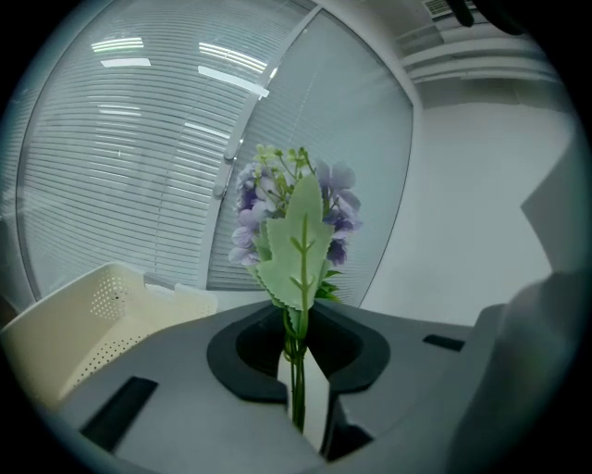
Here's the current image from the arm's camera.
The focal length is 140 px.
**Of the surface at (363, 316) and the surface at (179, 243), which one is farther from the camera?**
surface at (179, 243)

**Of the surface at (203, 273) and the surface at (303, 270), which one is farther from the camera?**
surface at (203, 273)

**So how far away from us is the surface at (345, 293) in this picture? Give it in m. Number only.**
0.827

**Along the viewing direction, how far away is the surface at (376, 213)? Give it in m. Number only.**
0.757

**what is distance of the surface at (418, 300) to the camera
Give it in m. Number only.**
0.692

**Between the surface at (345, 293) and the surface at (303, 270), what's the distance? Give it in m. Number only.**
0.877

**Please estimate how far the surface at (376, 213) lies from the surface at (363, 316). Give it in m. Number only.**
0.832

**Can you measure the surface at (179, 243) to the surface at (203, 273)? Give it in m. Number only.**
0.118

